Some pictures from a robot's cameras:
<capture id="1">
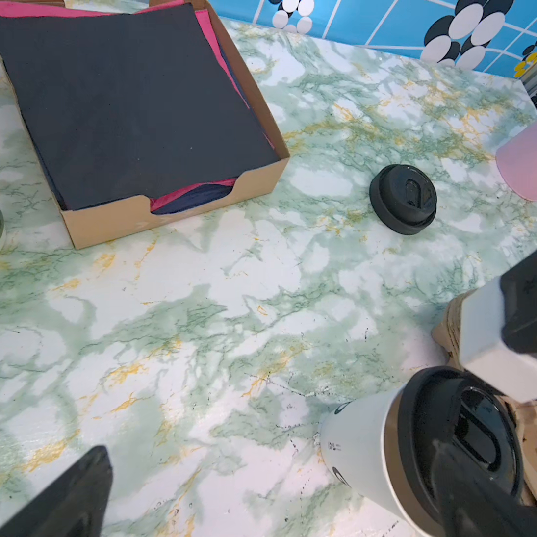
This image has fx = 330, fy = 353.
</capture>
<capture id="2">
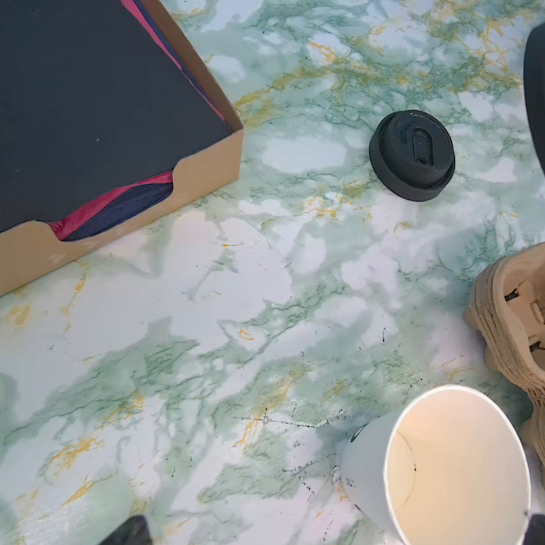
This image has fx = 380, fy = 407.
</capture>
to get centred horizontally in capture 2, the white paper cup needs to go left.
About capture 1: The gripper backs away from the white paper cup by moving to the left.
